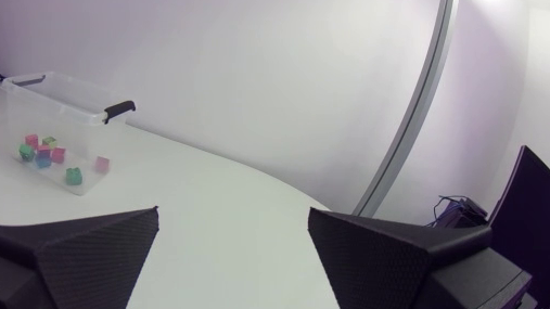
Q1. Report the depth value at the surface at (376, 180). Answer in cm. No need to be exact. Answer in JSON.
A1. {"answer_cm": 75}

Q2. The surface at (344, 262) or the surface at (189, 143): which one is farther away from the camera? Answer in JSON.
A2. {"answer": "surface at (189, 143)"}

Q3. Distance from the surface at (344, 262) to the surface at (285, 75)? Answer in cm. No need to be exact. Answer in JSON.
A3. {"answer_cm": 78}

Q4. Who's closer to the camera, the surface at (260, 262) or the surface at (285, 75)? Answer in JSON.
A4. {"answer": "surface at (260, 262)"}

Q5. Depth of the surface at (413, 16) from the viewer? Answer in cm. No need to be exact. Answer in JSON.
A5. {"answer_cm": 78}

Q6. What distance is the surface at (311, 274) from the camera at? Answer in cm. No need to be exact. Answer in JSON.
A6. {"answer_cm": 47}

Q7. Can you estimate how far the surface at (260, 262) is from the surface at (189, 143)? Answer in cm. No need to be exact. Answer in JSON.
A7. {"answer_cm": 53}

